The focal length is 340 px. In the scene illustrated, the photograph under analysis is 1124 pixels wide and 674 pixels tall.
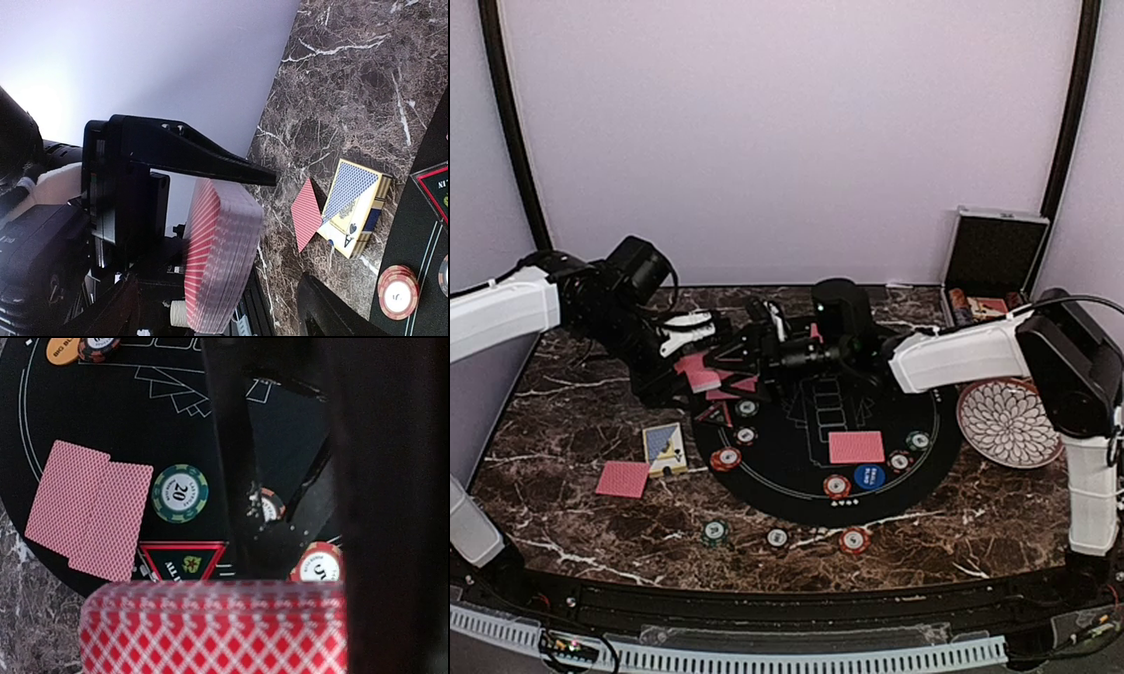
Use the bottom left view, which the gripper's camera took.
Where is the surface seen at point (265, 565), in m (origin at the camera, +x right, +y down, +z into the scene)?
(0.012, 0.017, 0.095)

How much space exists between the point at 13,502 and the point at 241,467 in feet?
0.866

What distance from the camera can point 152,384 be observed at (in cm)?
26.3

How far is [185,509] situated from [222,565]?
4.7 cm

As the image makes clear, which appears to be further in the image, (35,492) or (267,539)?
(35,492)

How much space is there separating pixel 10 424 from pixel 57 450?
0.073 meters

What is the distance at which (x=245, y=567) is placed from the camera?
94 mm

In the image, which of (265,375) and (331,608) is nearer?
(331,608)

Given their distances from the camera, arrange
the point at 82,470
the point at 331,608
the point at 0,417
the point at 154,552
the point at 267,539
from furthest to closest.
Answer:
the point at 0,417 → the point at 82,470 → the point at 154,552 → the point at 267,539 → the point at 331,608

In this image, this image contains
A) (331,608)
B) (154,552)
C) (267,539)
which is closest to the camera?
(331,608)

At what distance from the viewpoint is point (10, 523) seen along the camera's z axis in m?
0.270

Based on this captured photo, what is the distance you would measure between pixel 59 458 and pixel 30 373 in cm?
10.9

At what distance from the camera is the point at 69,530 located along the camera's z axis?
0.255 m

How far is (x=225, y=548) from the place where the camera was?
23.4cm

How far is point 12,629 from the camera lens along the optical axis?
0.846ft

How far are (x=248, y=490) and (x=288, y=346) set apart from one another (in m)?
0.046

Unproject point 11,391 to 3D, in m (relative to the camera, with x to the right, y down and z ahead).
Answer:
(-0.215, -0.119, 0.287)

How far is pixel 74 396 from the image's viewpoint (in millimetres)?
273

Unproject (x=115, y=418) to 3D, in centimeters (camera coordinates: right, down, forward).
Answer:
(-8.9, -7.2, 26.4)

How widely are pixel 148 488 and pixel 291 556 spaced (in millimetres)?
166

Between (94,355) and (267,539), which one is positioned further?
(94,355)

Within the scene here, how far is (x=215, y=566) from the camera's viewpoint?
234 mm

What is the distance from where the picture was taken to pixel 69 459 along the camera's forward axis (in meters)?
0.264
